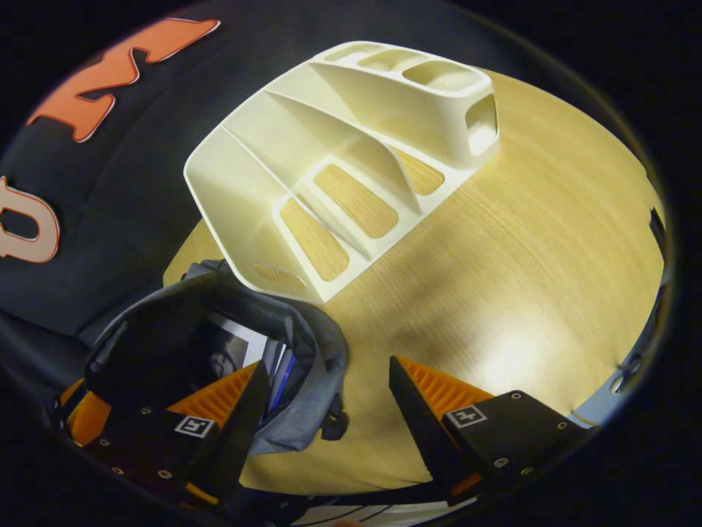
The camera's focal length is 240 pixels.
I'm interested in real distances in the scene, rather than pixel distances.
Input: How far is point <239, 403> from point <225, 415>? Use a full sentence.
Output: Taking depth into account, point <239, 403> and point <225, 415> are 1.3cm apart.
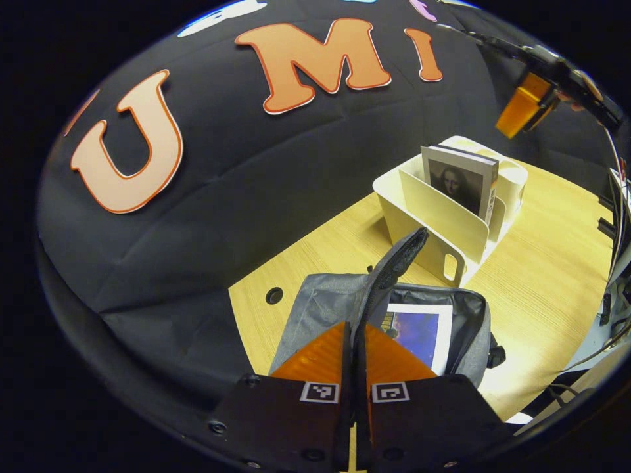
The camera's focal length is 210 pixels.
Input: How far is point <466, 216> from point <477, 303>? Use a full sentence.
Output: Taking depth into account, point <466, 216> and point <477, 303> are 18.7cm apart.
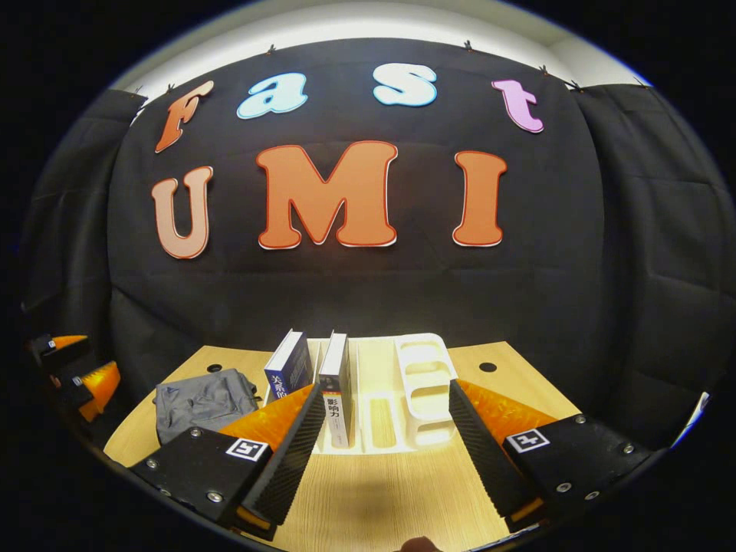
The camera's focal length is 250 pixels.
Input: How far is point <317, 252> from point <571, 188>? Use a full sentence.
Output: Taking depth into account, point <317, 252> and point <571, 188> are 83.7cm apart.
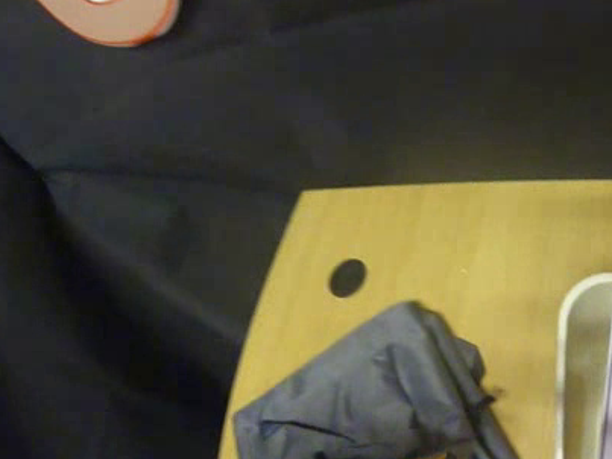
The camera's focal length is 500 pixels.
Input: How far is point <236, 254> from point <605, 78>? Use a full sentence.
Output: Taking depth into account, point <236, 254> and point <605, 78> are 60.7cm apart.
